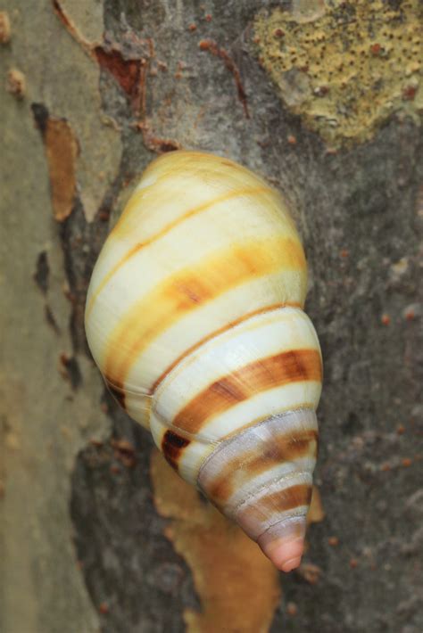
the liguus fasciatus shell at column 214, row 341 long side: 5.1 cm
the liguus fasciatus shell at column 214, row 341 width, estimated: 2.5 cm
the liguus fasciatus shell at column 214, row 341 z-depth: 13.2 cm
